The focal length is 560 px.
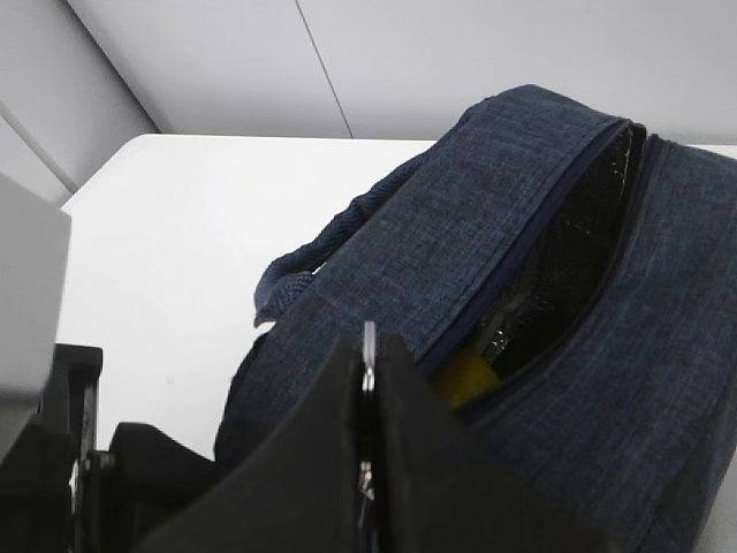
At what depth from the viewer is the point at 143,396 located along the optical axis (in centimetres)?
46.2

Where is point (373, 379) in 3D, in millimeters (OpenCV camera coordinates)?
(0, 22, 102)

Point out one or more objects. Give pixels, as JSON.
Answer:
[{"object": "lemon", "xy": [465, 375]}]

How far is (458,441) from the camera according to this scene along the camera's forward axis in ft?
0.259

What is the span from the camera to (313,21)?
0.566m

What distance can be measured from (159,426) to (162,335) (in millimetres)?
92

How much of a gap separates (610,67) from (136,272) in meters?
0.478

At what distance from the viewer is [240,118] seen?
2.479 ft

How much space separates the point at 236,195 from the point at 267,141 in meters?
0.089

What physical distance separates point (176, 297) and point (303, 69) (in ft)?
0.930

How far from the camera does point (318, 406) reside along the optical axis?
8.8cm

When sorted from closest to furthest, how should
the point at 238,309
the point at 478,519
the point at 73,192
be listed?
1. the point at 478,519
2. the point at 238,309
3. the point at 73,192

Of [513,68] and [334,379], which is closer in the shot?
[334,379]

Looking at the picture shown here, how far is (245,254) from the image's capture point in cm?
53.9

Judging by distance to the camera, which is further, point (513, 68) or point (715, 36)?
point (513, 68)

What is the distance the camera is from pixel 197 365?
0.465 m

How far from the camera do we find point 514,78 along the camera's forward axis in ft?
1.655

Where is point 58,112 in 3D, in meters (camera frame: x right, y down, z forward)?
(-0.408, -0.187, 0.743)
